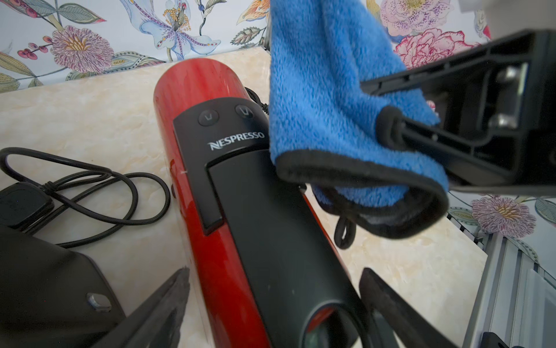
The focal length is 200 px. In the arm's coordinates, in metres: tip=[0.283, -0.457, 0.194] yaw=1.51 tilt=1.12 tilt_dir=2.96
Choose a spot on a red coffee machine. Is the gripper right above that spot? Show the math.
Red coffee machine: at (281, 295)
Where the gripper would land: (275, 280)
Gap right in the image ≈ -0.002 m
Gap up in the image ≈ -0.008 m
Image right, in the arm's axes = (cos(yaw), sin(yaw)) = (cos(1.51), sin(1.51)) = (0.061, 0.998)
Image up, in the arm's axes = (-sin(yaw), cos(yaw)) = (-0.998, 0.061)
Move = gap right × image right + gap up × image up = -0.002 × (0.061, 0.998) + (-0.008) × (-0.998, 0.061) = (0.008, -0.002) m
Target = tip + move = (0.283, -0.457) + (0.008, -0.002) = (0.291, -0.459) m
Length of the move = √(0.008² + (-0.002)²) = 0.008 m
Lined up (within 0.02 m)? 0.008 < 0.02, so yes
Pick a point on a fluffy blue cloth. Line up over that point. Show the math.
Fluffy blue cloth: at (331, 50)
Where the gripper would land: (275, 280)
Gap right in the image ≈ 0.017 m
Gap up in the image ≈ 0.097 m
Image right, in the arm's axes = (cos(yaw), sin(yaw)) = (cos(1.51), sin(1.51)) = (0.061, 0.998)
Image up, in the arm's axes = (-sin(yaw), cos(yaw)) = (-0.998, 0.061)
Move = gap right × image right + gap up × image up = 0.017 × (0.061, 0.998) + 0.097 × (-0.998, 0.061) = (-0.096, 0.023) m
Target = tip + move = (0.283, -0.457) + (-0.096, 0.023) = (0.187, -0.434) m
Length of the move = √((-0.096)² + 0.023²) = 0.099 m
Lined up to begin with (within 0.02 m)? 0.099 ≥ 0.02, so no
